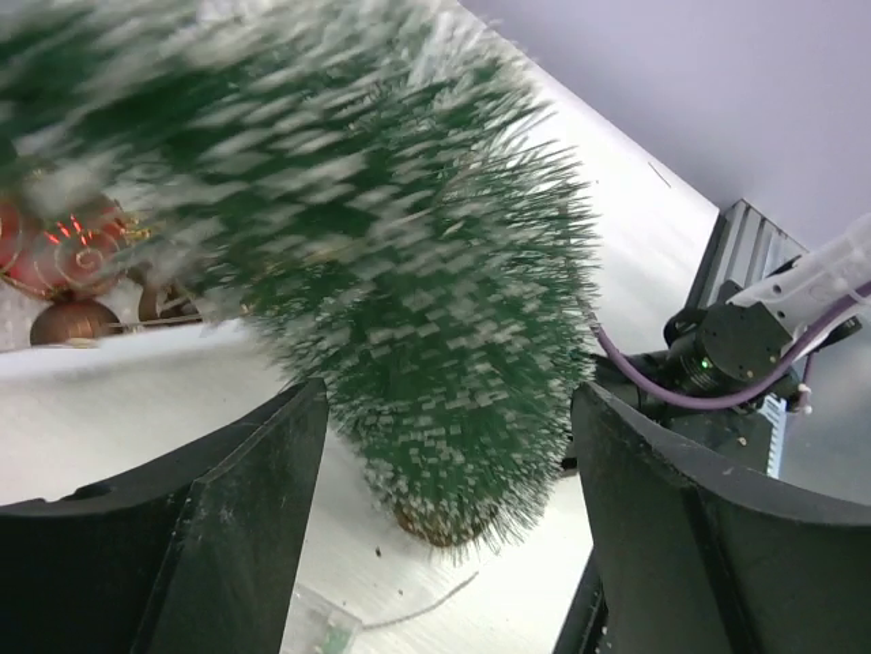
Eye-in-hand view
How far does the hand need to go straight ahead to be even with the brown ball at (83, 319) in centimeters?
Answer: ~12.3 centimetres
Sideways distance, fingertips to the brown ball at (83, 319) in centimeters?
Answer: left 21.7 centimetres
